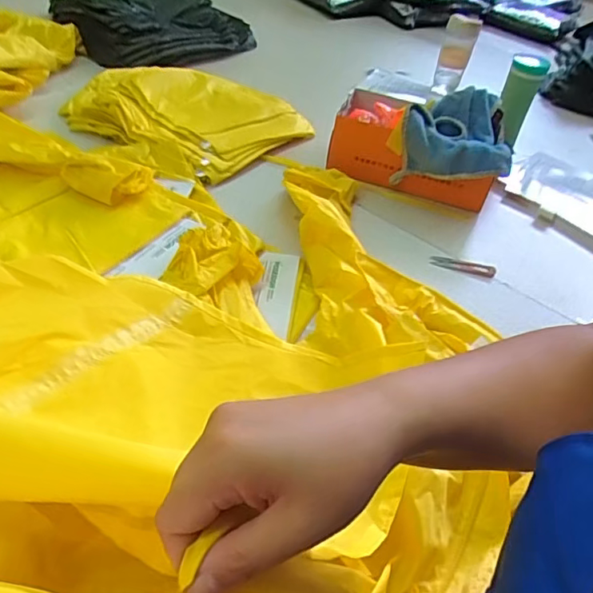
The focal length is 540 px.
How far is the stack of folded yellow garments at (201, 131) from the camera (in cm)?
110.3
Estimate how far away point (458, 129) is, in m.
0.991
